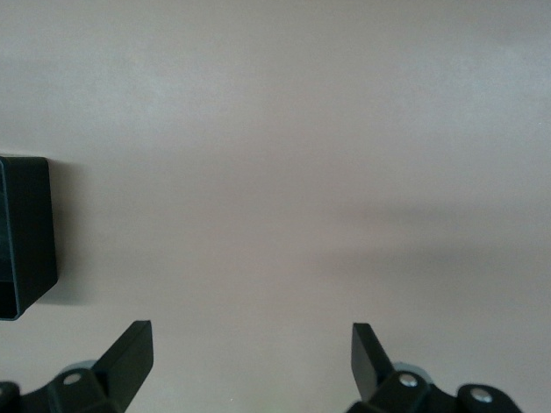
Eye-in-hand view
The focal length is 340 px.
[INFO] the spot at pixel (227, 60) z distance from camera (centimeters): 51
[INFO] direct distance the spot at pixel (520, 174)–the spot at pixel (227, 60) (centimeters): 49
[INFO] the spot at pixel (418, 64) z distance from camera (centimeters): 50
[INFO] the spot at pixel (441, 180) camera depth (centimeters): 54
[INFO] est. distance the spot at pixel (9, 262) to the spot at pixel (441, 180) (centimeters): 73
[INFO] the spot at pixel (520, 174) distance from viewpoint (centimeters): 54
